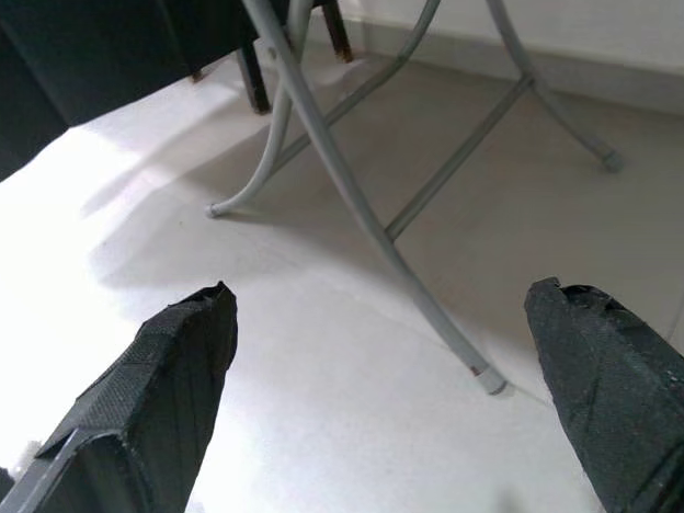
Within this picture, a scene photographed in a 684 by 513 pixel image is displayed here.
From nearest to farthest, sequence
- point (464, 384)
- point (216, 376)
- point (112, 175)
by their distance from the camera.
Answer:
point (216, 376) < point (464, 384) < point (112, 175)

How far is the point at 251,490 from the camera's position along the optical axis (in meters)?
0.484

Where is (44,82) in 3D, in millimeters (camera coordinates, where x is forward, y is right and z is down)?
(671, -447, -261)

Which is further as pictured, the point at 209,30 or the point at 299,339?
the point at 209,30

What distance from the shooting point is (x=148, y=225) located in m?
0.828

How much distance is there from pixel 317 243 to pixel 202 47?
446 millimetres

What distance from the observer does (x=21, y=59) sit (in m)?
0.629

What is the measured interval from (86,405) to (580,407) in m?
0.081

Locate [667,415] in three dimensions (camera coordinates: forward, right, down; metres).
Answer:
(0.061, 0.044, 0.022)

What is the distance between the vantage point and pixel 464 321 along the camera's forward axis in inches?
22.91

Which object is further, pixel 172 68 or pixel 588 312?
pixel 172 68

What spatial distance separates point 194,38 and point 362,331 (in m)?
0.617

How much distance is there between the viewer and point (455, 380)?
1.754ft

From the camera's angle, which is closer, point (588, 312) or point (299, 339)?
point (588, 312)

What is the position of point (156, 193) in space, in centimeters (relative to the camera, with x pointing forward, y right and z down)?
(88.5, -36.8, -12.5)

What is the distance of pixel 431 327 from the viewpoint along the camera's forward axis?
1.928 ft

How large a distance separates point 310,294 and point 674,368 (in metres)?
0.603

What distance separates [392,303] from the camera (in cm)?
62.3

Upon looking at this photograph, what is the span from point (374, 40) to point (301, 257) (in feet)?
2.194

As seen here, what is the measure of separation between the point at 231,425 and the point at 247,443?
0.101ft

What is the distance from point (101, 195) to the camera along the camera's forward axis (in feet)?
2.982

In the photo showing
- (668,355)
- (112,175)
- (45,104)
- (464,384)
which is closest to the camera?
(668,355)

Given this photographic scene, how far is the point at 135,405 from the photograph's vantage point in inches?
2.42
